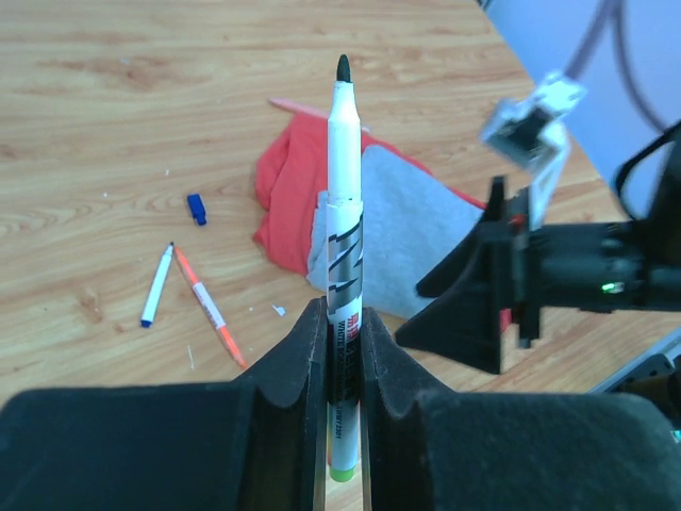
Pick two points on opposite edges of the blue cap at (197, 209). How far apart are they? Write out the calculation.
Real size ≈ 3.4 cm
Edge pixels: (192, 195), (203, 225)
Size in the image = √((203 − 192)² + (225 − 195)²) = 32 px
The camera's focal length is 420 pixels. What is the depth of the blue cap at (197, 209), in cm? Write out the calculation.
Depth = focal length × real size ÷ size in the image = 420 × 3.4 ÷ 32 = 44.6 cm
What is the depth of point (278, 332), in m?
0.409
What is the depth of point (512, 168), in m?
0.643
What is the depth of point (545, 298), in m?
0.259
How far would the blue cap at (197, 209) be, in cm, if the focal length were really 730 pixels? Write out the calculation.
Depth = focal length × real size ÷ size in the image = 730 × 3.4 ÷ 32 = 77.6 cm
